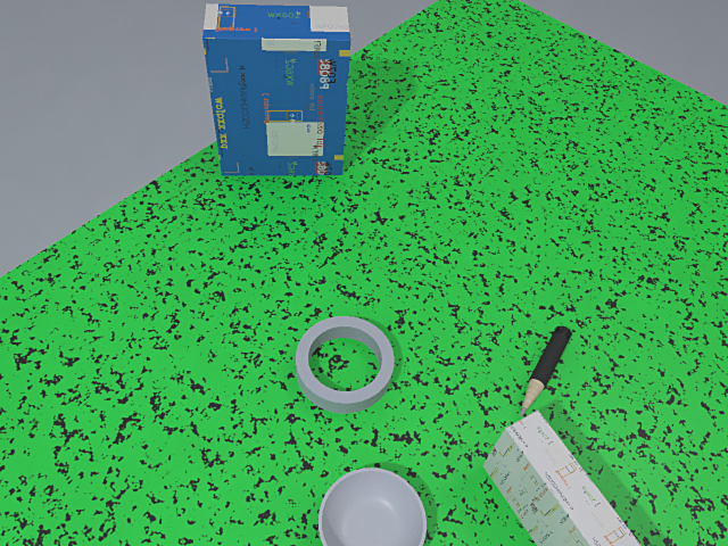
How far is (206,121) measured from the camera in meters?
2.130

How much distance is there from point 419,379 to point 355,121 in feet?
1.331

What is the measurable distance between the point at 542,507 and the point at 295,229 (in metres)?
0.422

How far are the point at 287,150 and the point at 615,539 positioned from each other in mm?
555

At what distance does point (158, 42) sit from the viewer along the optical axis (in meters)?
2.349

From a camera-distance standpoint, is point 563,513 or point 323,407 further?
point 323,407

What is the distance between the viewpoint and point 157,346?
70.5 centimetres

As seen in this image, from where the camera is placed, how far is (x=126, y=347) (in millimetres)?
702

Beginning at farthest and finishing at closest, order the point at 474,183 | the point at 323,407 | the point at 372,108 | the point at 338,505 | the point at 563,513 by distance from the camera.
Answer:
the point at 372,108 > the point at 474,183 > the point at 323,407 > the point at 338,505 > the point at 563,513

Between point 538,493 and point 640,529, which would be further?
point 640,529

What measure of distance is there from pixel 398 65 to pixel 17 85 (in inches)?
65.52

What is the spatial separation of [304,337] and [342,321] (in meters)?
0.045

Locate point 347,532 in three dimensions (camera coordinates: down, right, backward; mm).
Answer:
(234, -15, -603)

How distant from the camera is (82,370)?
2.240ft

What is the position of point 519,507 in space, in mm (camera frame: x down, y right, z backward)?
(216, 143, -615)

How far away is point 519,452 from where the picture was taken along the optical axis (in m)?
0.574

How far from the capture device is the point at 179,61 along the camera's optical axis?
2.295 meters

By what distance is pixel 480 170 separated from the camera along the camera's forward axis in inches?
35.33

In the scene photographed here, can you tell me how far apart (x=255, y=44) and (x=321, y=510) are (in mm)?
470

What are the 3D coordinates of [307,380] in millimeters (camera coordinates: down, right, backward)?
(107, -56, -668)

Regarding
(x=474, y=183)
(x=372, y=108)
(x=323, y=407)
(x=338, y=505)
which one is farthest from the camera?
(x=372, y=108)

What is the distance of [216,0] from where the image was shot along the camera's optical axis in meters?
2.526
